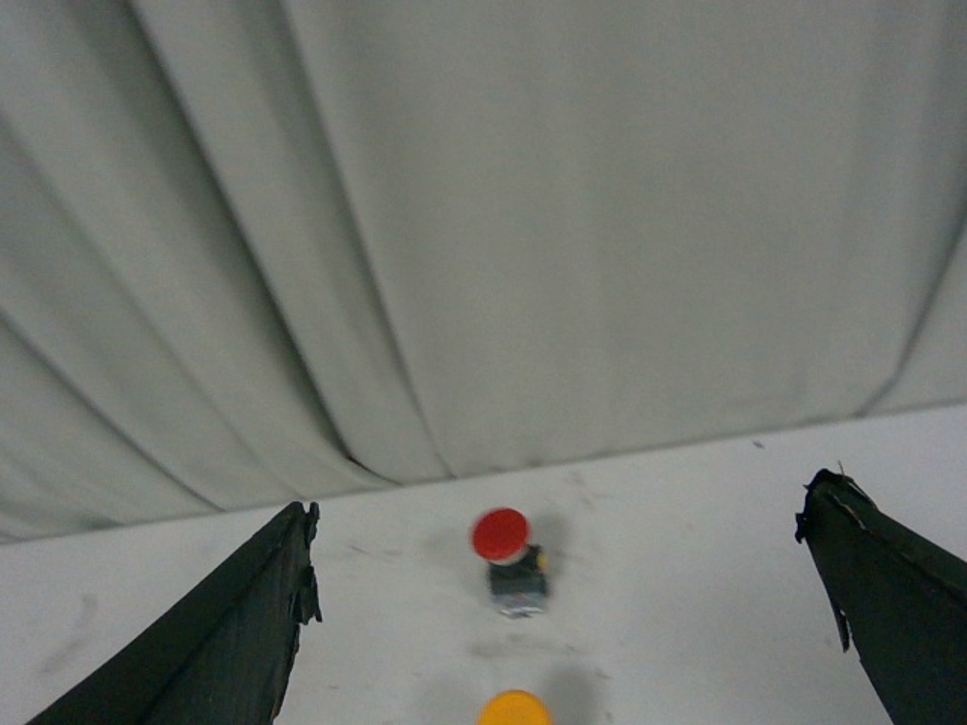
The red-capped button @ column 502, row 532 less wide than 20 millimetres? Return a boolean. false
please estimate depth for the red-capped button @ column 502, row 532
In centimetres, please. approx. 37.0 centimetres
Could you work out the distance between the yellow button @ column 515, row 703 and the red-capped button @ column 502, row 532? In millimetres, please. approx. 101 millimetres
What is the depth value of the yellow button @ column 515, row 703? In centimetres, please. approx. 29.1 centimetres
